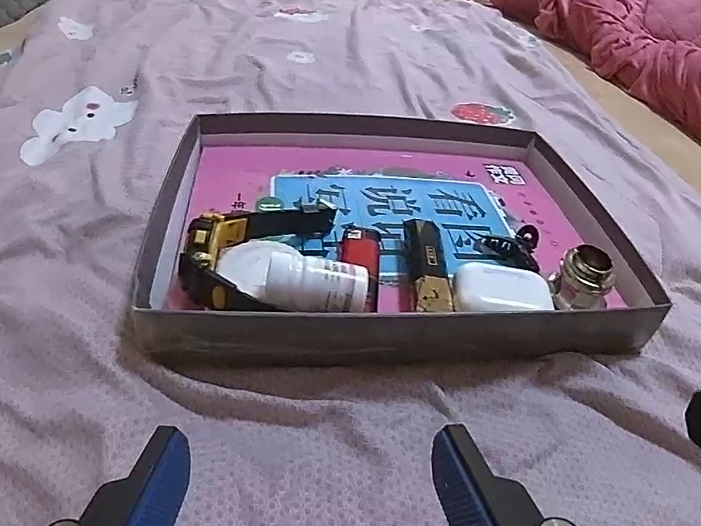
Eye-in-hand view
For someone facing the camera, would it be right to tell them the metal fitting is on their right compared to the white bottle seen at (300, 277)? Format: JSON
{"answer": "no"}

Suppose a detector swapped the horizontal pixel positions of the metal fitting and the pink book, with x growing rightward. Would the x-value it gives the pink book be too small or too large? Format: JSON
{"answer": "too large"}

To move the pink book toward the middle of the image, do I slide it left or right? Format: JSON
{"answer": "right"}

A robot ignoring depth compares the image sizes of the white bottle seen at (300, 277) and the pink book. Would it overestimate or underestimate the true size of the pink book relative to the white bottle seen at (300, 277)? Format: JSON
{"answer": "underestimate"}

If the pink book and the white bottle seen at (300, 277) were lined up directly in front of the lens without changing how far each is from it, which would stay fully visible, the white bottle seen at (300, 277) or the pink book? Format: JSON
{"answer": "the white bottle"}

